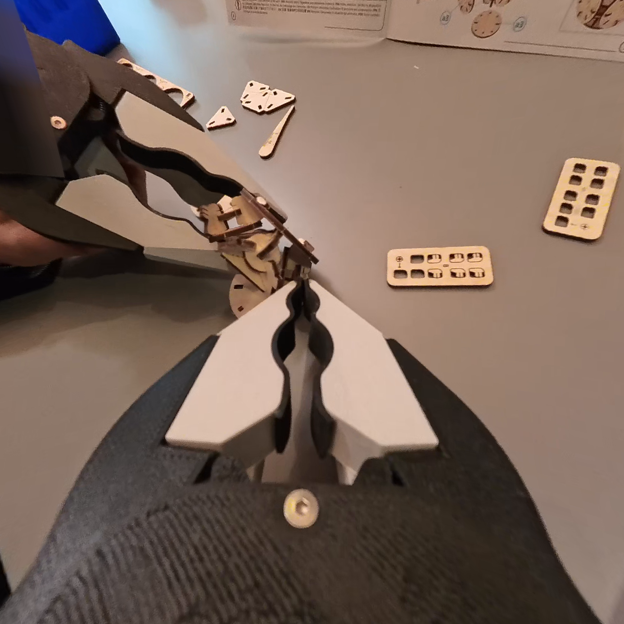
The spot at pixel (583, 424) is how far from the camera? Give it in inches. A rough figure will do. Approximately 5 inches.
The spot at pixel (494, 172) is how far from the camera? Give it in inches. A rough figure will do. Approximately 7 inches.
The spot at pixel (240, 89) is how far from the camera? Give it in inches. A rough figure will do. Approximately 11 inches.
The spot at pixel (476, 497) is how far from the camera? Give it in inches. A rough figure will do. Approximately 2 inches.
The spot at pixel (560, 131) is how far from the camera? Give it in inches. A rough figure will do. Approximately 7 inches.
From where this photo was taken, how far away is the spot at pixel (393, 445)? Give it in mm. 65 millimeters.
